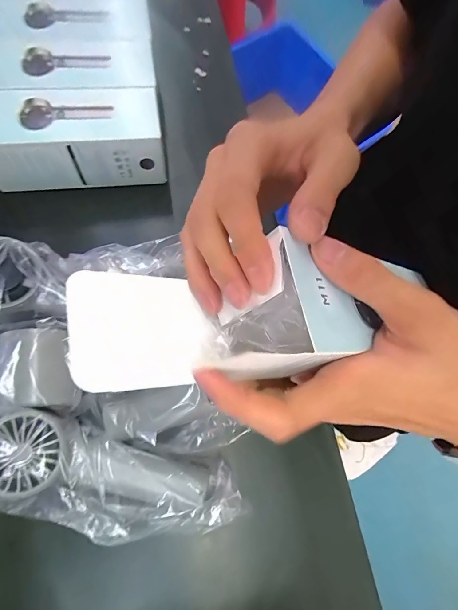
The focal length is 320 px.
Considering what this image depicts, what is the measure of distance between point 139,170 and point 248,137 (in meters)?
0.20

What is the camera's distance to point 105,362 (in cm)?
13.7

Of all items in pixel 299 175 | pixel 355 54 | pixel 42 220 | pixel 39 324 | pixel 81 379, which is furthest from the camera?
pixel 42 220

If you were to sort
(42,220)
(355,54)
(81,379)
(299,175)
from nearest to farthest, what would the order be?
(81,379) → (299,175) → (355,54) → (42,220)

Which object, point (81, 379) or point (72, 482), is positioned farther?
point (72, 482)

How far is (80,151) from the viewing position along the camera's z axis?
301mm

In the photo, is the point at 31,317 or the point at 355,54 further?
the point at 355,54

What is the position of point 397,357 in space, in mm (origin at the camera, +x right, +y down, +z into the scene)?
(74, 24, 141)

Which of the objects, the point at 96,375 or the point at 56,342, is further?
the point at 56,342

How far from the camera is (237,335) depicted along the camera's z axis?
14.4 cm

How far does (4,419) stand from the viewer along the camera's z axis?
205 millimetres

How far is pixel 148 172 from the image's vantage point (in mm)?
336

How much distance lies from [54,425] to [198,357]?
129 mm

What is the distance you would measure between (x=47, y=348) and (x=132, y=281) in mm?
115

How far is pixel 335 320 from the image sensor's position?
14.6cm

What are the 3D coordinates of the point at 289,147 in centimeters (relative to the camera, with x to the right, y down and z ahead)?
(3.0, -7.8, 17.1)

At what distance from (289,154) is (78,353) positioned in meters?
0.14

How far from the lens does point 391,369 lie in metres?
0.14

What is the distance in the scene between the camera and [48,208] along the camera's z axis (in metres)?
0.35

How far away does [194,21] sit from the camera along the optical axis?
0.45m

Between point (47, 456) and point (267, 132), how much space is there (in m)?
0.23

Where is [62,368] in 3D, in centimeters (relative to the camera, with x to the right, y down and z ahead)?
(-12.3, 4.8, 23.2)

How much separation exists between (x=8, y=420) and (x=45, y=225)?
0.773 ft
